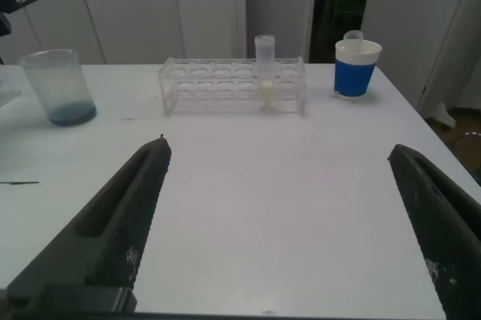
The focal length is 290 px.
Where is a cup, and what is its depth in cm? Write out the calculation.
Position in the image: (358, 52)
Edges: (340, 96), (362, 35)
Size in the image = sqrt((362 - 340)^2 + (96 - 35)^2) = 65 px
Real size: about 10.9 cm
Depth = focal length * real size / size in the image = 290 * 10.9 / 65 = 48.6 cm
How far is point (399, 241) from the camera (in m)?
0.295
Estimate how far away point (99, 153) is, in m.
0.415
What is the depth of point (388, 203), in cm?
33.4
